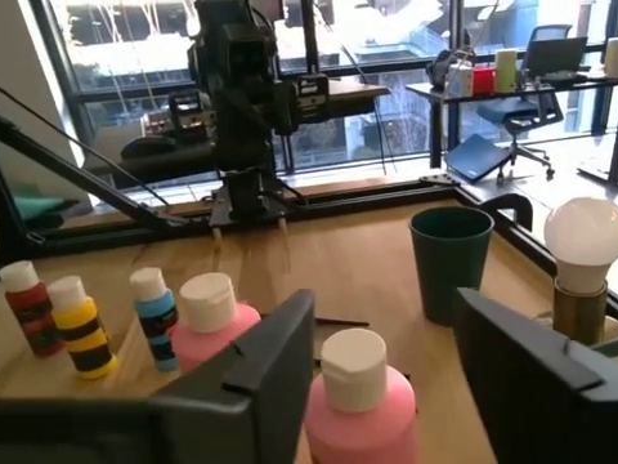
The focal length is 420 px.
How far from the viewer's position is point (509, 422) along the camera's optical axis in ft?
0.240

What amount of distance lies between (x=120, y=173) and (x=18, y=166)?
119.65 inches

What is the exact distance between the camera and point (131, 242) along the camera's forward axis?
0.708 m

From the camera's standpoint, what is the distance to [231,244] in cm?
66.8

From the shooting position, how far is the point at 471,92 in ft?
6.928

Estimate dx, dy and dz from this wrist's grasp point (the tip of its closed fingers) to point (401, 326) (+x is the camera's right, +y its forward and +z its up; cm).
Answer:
(7.5, 32.0, -8.0)

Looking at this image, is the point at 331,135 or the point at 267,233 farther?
the point at 331,135

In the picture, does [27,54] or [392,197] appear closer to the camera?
[392,197]

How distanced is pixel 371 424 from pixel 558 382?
115 mm

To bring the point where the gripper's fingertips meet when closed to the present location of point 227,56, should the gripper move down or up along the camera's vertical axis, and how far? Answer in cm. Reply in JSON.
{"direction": "up", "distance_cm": 20.9}

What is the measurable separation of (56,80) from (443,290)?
11.842ft

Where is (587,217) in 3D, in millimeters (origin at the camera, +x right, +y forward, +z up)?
(206, 287, 11)

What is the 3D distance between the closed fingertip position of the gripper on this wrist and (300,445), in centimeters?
25.5

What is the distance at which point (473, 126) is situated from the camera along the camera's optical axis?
139.34 inches

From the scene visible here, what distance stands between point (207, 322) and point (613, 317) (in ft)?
1.255

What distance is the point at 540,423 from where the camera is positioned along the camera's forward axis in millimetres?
63

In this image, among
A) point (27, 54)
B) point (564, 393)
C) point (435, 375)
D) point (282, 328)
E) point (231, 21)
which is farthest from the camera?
point (27, 54)

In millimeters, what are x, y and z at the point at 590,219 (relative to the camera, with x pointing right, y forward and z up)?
(207, 286, 9)

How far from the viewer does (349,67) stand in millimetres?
3497

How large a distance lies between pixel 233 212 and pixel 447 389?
18.27 inches

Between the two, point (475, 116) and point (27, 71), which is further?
point (475, 116)

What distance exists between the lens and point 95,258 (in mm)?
678

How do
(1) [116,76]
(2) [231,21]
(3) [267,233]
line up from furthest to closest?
(1) [116,76], (3) [267,233], (2) [231,21]

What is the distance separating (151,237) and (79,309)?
12.68 inches

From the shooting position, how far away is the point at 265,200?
0.726m

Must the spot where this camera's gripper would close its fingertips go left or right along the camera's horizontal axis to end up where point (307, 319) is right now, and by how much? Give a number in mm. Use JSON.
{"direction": "left", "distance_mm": 22}

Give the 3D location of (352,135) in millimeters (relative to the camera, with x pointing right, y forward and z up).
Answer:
(392, 3702, 856)
